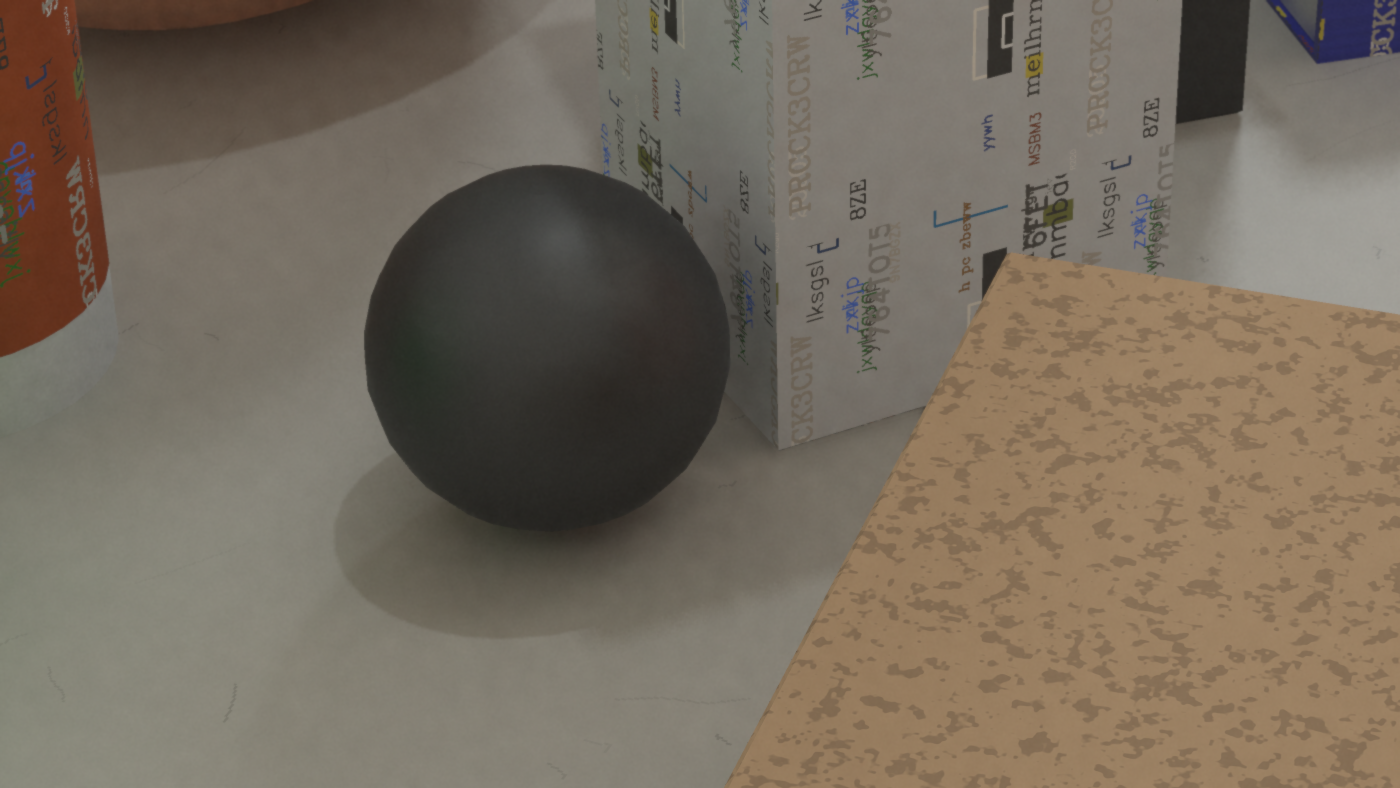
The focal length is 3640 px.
Give the depth of point (790, 638) relative to the camera.
Around 21.6 inches
Please estimate how far the ball near (547, 348) lies from point (784, 423).
Around 2.5 inches
Give me the direct distance from point (528, 473) to point (494, 334).
Around 0.9 inches
